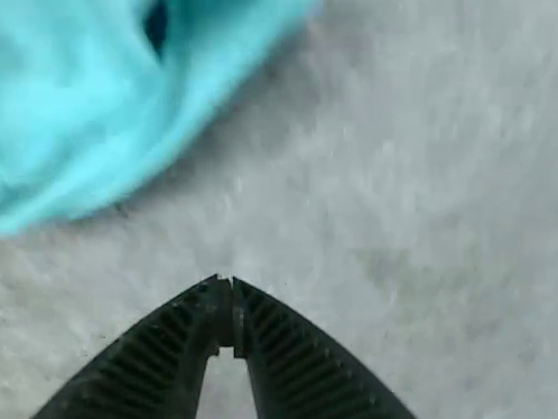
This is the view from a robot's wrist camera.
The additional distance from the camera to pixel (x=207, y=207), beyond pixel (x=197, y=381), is 0.095 m.
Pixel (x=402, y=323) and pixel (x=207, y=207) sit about 0.107 m from each other.
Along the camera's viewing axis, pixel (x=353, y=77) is 0.195 m out.
